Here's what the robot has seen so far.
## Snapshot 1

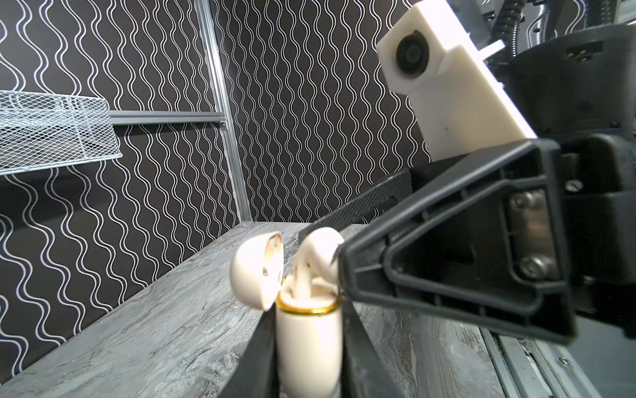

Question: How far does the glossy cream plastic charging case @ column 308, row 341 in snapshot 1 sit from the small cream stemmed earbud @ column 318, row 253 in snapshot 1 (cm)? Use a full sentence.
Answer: The actual distance between the small cream stemmed earbud @ column 318, row 253 in snapshot 1 and the glossy cream plastic charging case @ column 308, row 341 in snapshot 1 is close to 2.3 cm.

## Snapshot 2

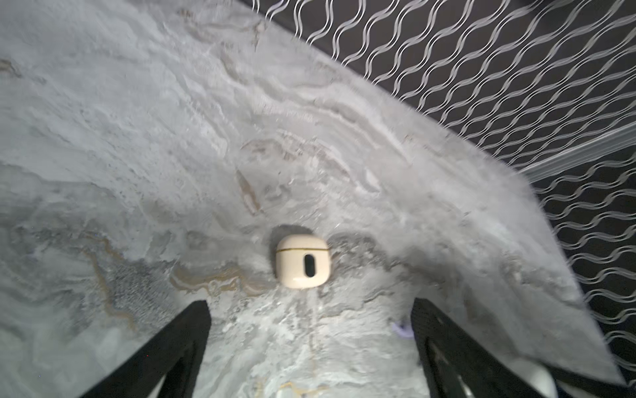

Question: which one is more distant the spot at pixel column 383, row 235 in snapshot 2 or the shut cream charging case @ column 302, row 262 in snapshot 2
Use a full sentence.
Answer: Looking at the spot at pixel column 383, row 235 in snapshot 2 and the shut cream charging case @ column 302, row 262 in snapshot 2, the one further back is the spot at pixel column 383, row 235 in snapshot 2.

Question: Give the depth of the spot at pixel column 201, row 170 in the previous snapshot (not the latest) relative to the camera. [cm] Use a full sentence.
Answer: From the lens, the spot at pixel column 201, row 170 in the previous snapshot (not the latest) is about 78.5 cm away.

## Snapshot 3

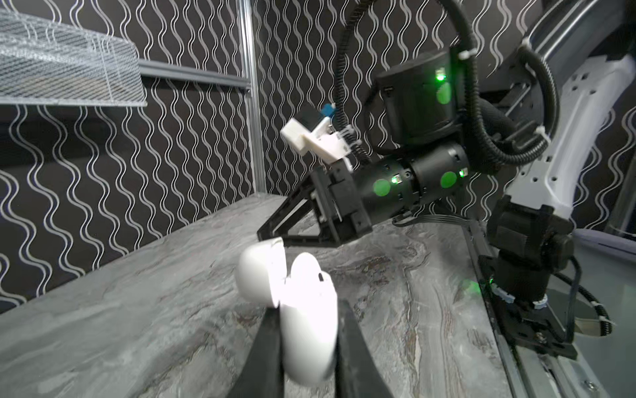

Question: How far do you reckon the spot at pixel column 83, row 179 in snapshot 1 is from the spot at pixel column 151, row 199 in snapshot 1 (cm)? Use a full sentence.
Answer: A straight line from the spot at pixel column 83, row 179 in snapshot 1 to the spot at pixel column 151, row 199 in snapshot 1 would be 15.1 cm long.

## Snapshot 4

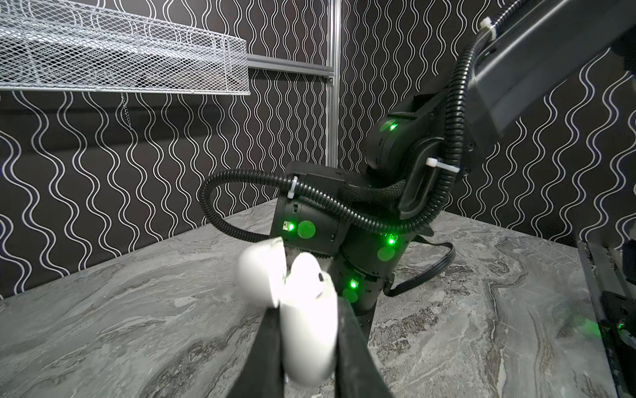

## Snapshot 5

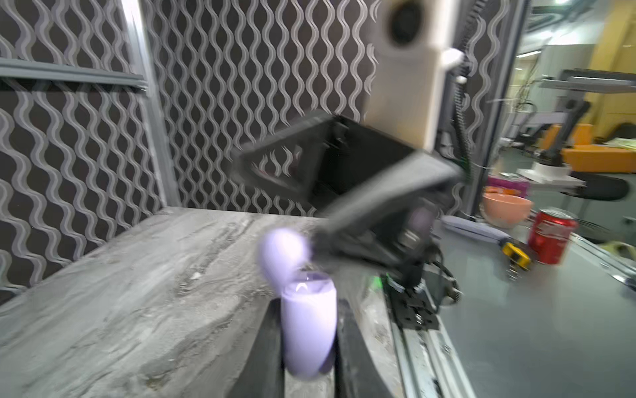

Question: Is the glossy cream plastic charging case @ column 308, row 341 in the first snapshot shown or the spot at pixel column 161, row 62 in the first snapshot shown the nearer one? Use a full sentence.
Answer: Comparing the glossy cream plastic charging case @ column 308, row 341 in the first snapshot shown with the spot at pixel column 161, row 62 in the first snapshot shown, the nearer to the camera is the glossy cream plastic charging case @ column 308, row 341 in the first snapshot shown.

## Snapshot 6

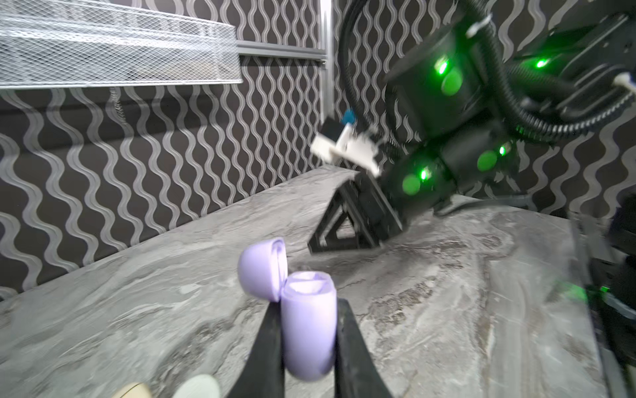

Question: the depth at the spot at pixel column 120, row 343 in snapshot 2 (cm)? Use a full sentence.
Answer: The range from the camera to the spot at pixel column 120, row 343 in snapshot 2 is 14.5 cm.

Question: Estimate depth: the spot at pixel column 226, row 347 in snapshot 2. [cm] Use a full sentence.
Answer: The camera sees the spot at pixel column 226, row 347 in snapshot 2 at a depth of 17.0 cm.

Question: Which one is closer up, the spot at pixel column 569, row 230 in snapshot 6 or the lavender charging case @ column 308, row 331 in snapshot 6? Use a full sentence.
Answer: Of the spot at pixel column 569, row 230 in snapshot 6 and the lavender charging case @ column 308, row 331 in snapshot 6, the camera is closer to the lavender charging case @ column 308, row 331 in snapshot 6.

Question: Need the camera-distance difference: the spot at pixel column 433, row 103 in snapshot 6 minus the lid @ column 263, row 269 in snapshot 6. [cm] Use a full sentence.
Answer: The front-to-back separation from the lid @ column 263, row 269 in snapshot 6 back to the spot at pixel column 433, row 103 in snapshot 6 is 8.8 cm.

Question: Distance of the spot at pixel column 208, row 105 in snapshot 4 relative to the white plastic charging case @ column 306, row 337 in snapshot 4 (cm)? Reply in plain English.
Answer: Straight-line distance, the white plastic charging case @ column 306, row 337 in snapshot 4 to the spot at pixel column 208, row 105 in snapshot 4: 63.4 cm.

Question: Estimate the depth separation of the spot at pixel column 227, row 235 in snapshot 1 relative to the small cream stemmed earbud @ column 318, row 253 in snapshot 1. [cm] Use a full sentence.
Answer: The depth gap between the small cream stemmed earbud @ column 318, row 253 in snapshot 1 and the farther spot at pixel column 227, row 235 in snapshot 1 is 71.7 cm.

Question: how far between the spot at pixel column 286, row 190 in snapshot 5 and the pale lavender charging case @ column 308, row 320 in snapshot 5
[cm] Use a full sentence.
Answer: The distance from the spot at pixel column 286, row 190 in snapshot 5 to the pale lavender charging case @ column 308, row 320 in snapshot 5 is 9.1 cm.

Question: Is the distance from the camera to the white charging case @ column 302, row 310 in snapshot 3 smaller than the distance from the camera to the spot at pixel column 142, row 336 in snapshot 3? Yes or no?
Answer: yes

